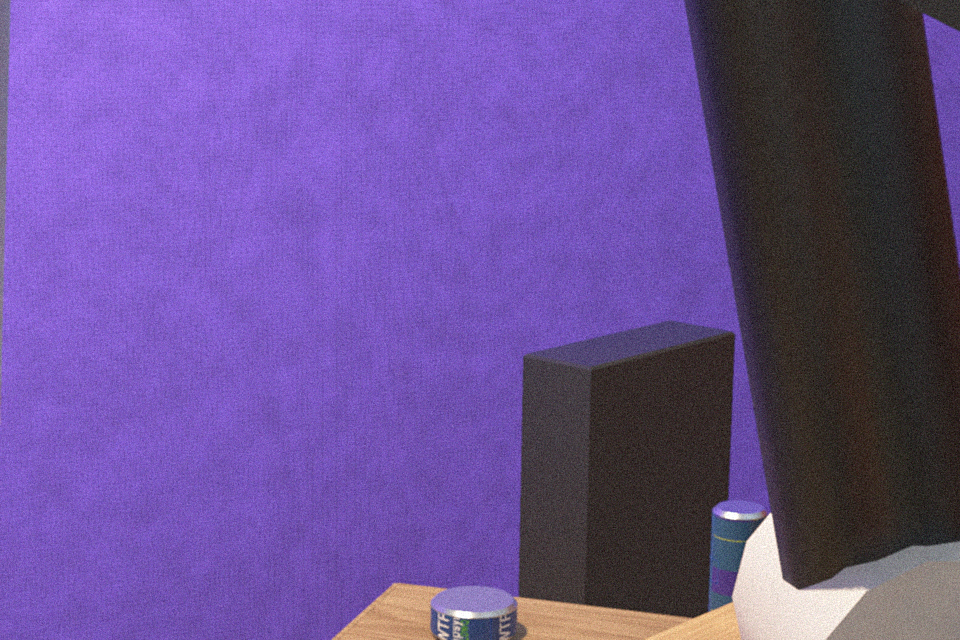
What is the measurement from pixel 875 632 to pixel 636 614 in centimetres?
132.6

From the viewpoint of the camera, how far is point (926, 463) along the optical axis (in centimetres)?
71.2

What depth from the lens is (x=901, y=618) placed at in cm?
70.4

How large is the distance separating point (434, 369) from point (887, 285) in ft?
8.700

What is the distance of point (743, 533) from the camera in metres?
1.903

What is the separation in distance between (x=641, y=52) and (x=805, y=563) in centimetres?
272.9

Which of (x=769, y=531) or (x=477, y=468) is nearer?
(x=769, y=531)

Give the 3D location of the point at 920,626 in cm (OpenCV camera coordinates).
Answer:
(15.5, 10.8, 70.5)

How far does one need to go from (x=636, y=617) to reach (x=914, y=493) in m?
1.317

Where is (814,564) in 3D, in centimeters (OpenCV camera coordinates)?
(12.3, 9.0, 73.5)

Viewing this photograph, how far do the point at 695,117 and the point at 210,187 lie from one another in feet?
2.934

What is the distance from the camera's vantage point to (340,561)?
3323mm

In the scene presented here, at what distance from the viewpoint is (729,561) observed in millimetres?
1912

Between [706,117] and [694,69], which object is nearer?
[706,117]

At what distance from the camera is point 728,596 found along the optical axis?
1.918 m

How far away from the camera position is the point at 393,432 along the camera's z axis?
3324mm

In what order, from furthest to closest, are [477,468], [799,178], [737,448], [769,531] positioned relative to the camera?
[737,448], [477,468], [769,531], [799,178]

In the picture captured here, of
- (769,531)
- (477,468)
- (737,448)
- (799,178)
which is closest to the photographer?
(799,178)

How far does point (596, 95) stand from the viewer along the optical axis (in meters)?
3.383

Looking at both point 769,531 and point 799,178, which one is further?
point 769,531

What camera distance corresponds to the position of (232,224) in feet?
10.249

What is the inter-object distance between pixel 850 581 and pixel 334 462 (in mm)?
2599

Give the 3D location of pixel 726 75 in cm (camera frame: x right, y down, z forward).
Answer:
(8.6, -8.5, 69.8)
